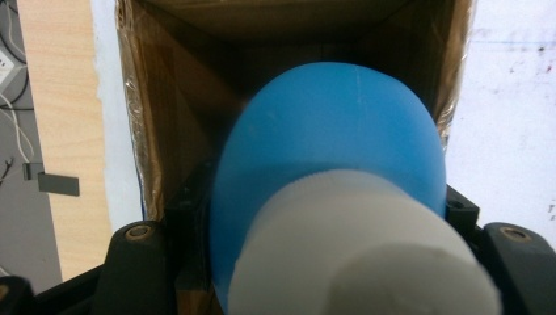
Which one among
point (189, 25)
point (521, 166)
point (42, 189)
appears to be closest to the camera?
point (189, 25)

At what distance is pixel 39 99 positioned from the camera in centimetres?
28.6

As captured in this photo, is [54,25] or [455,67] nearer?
[455,67]

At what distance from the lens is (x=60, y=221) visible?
31.7 cm

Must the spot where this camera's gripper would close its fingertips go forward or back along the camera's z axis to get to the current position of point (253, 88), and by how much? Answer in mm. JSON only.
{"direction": "forward", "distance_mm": 134}

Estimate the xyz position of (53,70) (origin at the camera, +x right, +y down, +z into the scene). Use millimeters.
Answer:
(-221, -86, 276)

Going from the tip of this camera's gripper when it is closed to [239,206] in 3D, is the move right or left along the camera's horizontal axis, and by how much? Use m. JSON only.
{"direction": "left", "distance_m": 0.021}

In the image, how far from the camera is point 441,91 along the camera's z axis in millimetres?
85

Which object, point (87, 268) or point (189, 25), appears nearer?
point (189, 25)

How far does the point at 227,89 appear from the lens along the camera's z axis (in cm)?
19.2

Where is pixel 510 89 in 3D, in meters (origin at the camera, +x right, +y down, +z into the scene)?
(0.191, -0.056, 0.232)

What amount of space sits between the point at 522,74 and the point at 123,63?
286 millimetres

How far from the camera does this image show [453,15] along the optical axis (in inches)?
3.12

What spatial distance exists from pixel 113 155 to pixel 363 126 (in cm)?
27.4

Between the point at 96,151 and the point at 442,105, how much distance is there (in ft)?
1.036

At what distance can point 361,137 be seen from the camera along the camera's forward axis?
8.2cm

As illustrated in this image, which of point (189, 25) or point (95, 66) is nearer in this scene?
point (189, 25)

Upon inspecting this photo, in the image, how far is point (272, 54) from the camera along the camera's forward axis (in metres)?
0.239

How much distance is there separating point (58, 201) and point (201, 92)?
277 mm

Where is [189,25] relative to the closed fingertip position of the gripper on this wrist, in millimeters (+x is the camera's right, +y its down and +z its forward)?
(-49, -66, 11)

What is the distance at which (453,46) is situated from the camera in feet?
0.264

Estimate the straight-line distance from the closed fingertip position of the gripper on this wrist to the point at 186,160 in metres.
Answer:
0.049

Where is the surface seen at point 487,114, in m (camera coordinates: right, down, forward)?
(0.176, -0.036, 0.238)

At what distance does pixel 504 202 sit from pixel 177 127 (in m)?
0.286

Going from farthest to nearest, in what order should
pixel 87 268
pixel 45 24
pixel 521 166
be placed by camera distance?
pixel 87 268
pixel 45 24
pixel 521 166

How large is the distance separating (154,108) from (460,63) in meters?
0.097

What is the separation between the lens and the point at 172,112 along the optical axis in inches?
4.41
